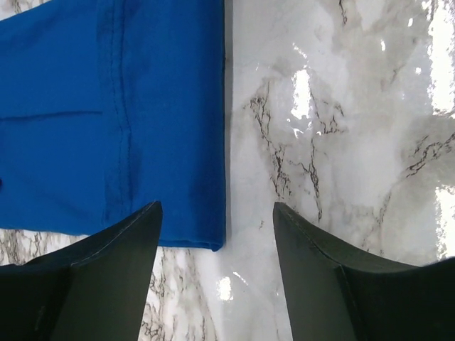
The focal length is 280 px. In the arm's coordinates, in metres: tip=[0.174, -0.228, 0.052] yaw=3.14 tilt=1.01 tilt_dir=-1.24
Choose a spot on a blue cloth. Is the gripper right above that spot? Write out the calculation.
Blue cloth: pixel (112, 117)
Going straight down, the gripper lands at: (246, 205)
Error right in the image ≈ -0.090 m
Error up in the image ≈ 0.062 m
Image right, in the arm's axes = (cos(yaw), sin(yaw)) = (cos(3.14), sin(3.14)) = (-1.000, 0.002)
Image up, in the arm's axes = (-sin(yaw), cos(yaw)) = (-0.002, -1.000)
Move = error right · image right + error up · image up = -0.090 · (-1.000, 0.002) + 0.062 · (-0.002, -1.000) = (0.090, -0.062) m
New position = tip + move = (0.174, -0.228) + (0.090, -0.062) = (0.264, -0.290) m
Distance to move = √(0.090² + (-0.062)²) = 0.109 m
Lined up (within 0.02 m)? 0.109 ≥ 0.02, so no
